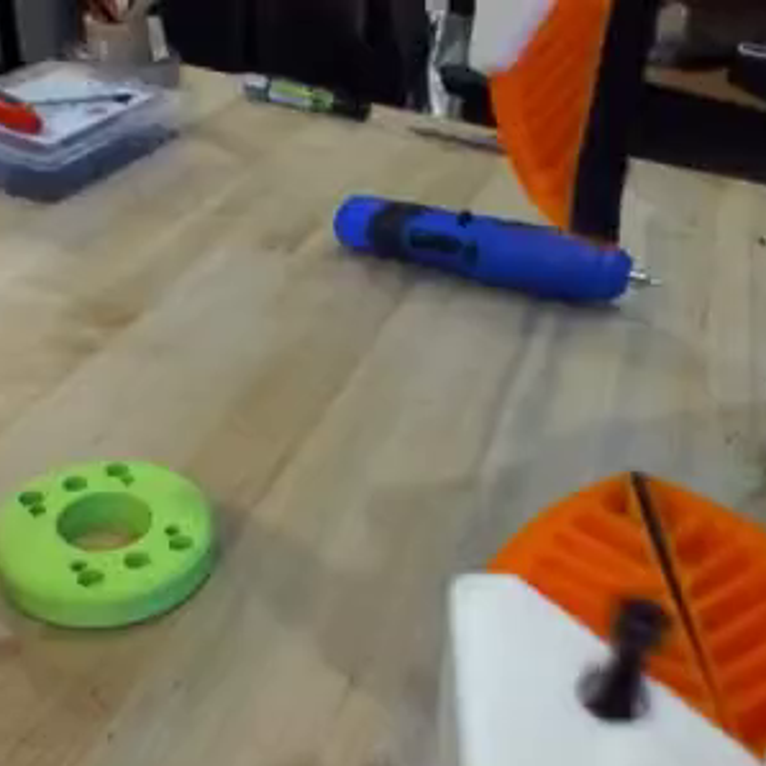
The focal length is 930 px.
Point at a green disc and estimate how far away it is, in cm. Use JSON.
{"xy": [103, 526], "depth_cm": 40.4}
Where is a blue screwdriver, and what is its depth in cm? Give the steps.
Location: (521, 257)
Edge pixels: (336, 213), (631, 282)
Size in pixels = sqrt((631 - 336)^2 + (282 - 213)^2) = 303 px
True size: about 20.7 cm
Distance from the camera = focal length * true size / size in pixels = 930 * 20.7 / 303 = 63.5 cm
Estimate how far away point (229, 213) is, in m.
0.69
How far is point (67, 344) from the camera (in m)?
0.53
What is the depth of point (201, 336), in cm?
54.9
